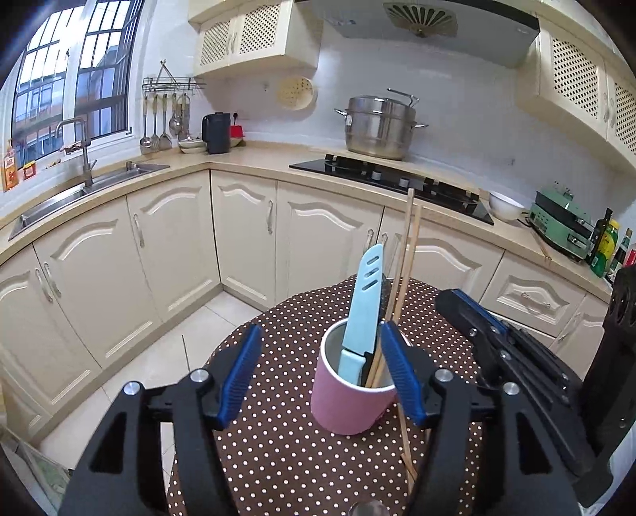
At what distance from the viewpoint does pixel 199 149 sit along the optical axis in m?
1.161

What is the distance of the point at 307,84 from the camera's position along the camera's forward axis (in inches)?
43.03

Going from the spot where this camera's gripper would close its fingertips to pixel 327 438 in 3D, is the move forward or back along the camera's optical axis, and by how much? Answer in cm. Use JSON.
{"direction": "forward", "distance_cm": 8.2}

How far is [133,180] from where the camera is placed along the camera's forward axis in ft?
2.293

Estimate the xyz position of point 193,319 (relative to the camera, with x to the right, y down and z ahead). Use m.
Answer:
(-0.674, 0.287, 1.159)

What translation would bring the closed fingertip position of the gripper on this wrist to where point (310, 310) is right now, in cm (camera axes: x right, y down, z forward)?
(-1.4, 3.5, 24.7)

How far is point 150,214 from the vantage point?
2.582 ft

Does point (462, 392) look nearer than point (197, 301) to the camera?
Yes

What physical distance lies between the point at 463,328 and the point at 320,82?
142.0cm

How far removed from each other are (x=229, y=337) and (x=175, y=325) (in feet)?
3.367

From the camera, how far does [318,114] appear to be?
1179 mm

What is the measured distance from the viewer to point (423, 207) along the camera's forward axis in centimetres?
64.9

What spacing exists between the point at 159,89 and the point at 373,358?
5.335ft

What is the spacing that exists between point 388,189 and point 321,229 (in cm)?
27.2

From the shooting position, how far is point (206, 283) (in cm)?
123.8

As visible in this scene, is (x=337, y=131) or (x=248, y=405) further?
(x=337, y=131)

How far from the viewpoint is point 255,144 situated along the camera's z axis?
1.422 meters

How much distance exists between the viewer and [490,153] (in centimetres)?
85.5

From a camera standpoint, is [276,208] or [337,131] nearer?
[276,208]

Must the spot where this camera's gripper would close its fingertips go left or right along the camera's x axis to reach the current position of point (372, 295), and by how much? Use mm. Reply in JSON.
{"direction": "right", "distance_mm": 47}

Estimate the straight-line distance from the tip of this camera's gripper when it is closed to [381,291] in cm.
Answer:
9.8

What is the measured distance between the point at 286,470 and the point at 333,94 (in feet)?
4.746

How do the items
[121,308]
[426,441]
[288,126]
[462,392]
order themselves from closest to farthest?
[462,392] < [426,441] < [121,308] < [288,126]

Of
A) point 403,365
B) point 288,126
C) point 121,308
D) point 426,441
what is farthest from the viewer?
point 288,126

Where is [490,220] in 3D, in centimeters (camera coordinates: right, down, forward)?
(54.4, -14.4, 63.6)

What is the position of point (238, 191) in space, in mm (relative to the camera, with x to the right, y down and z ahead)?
(-343, -314, 961)

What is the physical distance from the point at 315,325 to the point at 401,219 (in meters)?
0.490
